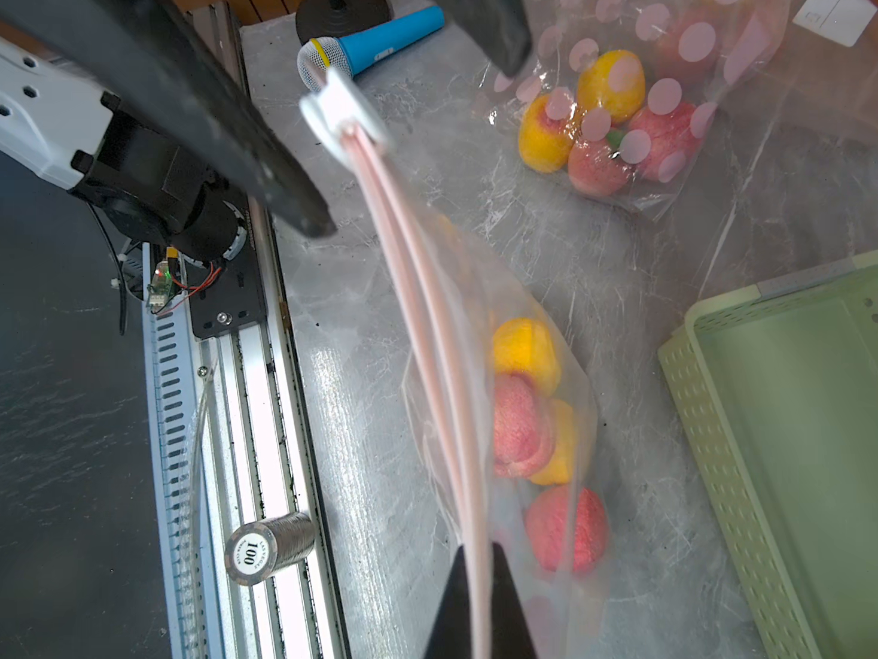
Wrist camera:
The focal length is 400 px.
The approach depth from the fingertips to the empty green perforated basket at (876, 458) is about 21.1 cm.
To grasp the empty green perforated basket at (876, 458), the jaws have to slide right.
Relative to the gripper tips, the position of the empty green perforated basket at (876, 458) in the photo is higher.
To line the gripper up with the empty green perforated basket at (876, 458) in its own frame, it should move 34.5 cm right and 15.9 cm down.
